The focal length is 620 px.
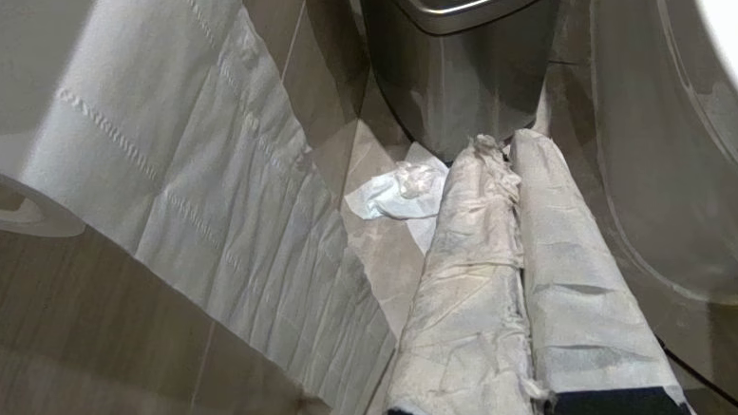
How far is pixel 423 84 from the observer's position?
0.690 m

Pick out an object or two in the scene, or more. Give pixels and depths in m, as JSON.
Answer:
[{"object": "toilet paper roll", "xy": [28, 38], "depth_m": 0.160}]

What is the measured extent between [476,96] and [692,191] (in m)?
0.259

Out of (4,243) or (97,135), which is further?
(4,243)

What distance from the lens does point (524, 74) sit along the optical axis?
0.701 m

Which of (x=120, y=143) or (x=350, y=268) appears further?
(x=350, y=268)

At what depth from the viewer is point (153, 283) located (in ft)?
1.284

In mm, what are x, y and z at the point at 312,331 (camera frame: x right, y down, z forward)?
(-35, 80, 410)

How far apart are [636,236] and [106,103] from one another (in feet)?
2.381

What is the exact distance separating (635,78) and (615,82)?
76 mm

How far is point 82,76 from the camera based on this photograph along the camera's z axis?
0.166 metres

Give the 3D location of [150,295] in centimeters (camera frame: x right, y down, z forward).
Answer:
(-12.8, 5.3, 39.2)

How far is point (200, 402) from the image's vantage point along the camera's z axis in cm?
48.5

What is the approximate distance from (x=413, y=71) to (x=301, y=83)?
122mm

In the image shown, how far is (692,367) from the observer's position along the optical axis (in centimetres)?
70.6

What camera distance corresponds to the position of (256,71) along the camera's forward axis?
0.258m

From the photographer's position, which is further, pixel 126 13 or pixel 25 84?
pixel 126 13

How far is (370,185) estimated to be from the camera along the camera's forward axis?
839 mm
